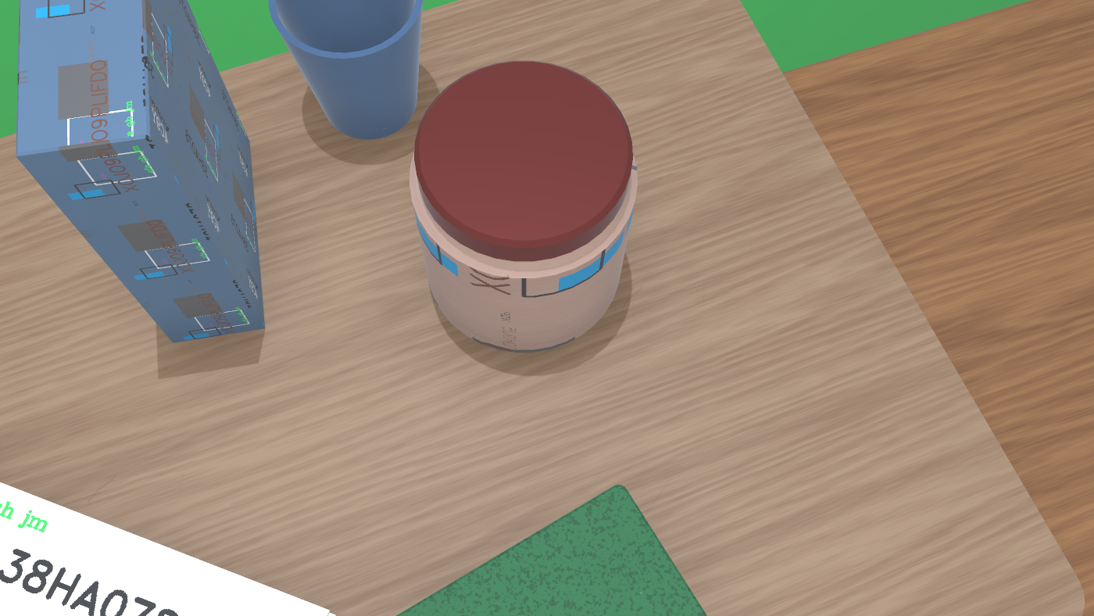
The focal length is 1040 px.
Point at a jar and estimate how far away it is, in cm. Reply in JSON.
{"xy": [523, 203], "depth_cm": 37.4}
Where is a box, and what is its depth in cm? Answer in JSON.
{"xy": [144, 155], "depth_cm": 32.8}
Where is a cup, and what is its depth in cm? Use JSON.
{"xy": [362, 78], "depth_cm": 44.6}
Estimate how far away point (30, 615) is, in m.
0.397
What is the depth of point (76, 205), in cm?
34.6
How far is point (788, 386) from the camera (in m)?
0.457
